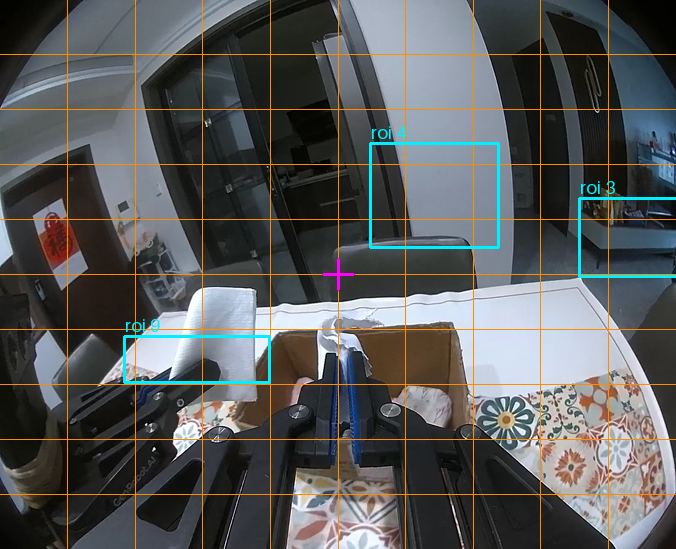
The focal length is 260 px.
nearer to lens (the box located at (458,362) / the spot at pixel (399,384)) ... the box located at (458,362)
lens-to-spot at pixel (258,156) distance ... 134.7 cm
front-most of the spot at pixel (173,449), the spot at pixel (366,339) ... the spot at pixel (173,449)
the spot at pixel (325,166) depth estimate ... 334.6 cm
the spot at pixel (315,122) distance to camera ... 291.1 cm
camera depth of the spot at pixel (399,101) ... 96.5 cm
